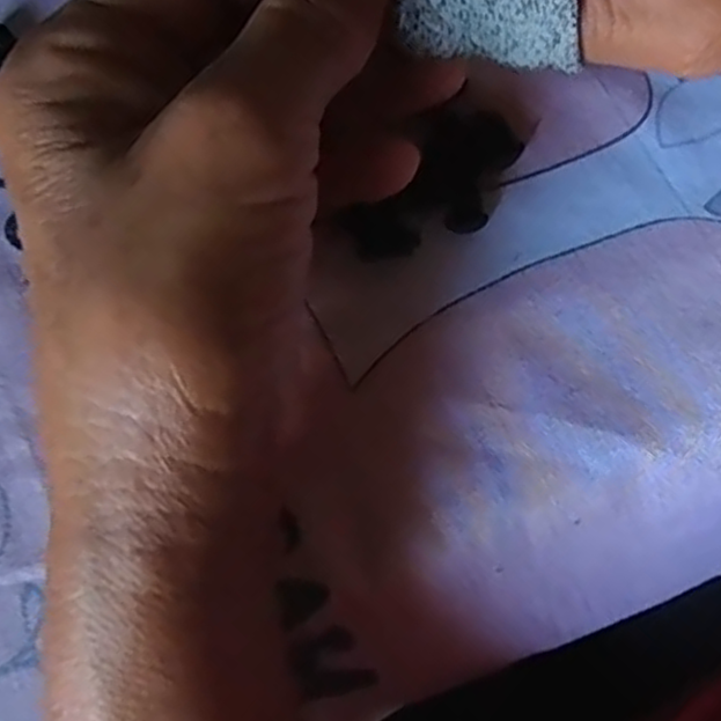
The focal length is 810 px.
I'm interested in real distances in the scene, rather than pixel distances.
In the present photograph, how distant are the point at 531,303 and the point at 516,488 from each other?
47 mm

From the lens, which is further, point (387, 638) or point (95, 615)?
point (387, 638)

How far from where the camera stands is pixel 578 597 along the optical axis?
8.30 inches

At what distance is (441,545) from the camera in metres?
0.196

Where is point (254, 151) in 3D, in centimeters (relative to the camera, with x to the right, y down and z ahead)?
(-1.7, -3.4, 13.2)

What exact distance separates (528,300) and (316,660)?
102 millimetres

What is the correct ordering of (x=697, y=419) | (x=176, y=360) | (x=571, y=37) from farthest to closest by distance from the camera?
(x=697, y=419) → (x=571, y=37) → (x=176, y=360)

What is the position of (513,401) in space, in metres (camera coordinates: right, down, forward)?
(0.038, 0.010, 0.200)

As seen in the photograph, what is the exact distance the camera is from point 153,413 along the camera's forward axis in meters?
0.130

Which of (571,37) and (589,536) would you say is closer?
(571,37)

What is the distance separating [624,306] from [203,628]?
0.415ft

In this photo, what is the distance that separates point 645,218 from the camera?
207mm

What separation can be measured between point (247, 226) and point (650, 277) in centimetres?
11.7

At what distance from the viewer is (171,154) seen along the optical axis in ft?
0.438

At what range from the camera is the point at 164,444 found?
13.2cm

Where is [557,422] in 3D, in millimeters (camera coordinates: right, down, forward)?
(48, 15, 197)

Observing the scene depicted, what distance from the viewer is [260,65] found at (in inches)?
5.44

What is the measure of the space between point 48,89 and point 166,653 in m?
0.101

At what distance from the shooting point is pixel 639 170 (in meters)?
0.210

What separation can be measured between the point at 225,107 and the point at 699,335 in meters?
0.132

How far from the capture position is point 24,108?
147 mm

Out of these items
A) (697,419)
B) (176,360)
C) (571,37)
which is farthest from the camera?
(697,419)
